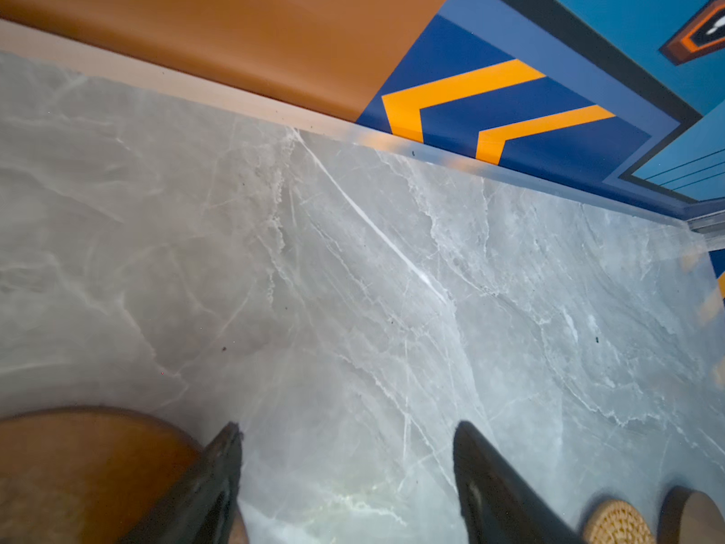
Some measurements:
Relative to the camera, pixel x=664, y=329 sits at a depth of 316 millimeters.
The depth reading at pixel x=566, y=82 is 181 millimeters.
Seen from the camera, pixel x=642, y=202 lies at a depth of 386 millimeters.
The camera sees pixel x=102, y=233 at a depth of 100 millimeters.
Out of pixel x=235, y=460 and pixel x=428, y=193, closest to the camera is pixel x=235, y=460.
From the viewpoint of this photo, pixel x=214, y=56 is 139 millimeters away.
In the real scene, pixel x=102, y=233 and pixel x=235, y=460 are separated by 83 millimeters, point to point.
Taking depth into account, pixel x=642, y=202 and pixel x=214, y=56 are 479 millimeters apart.
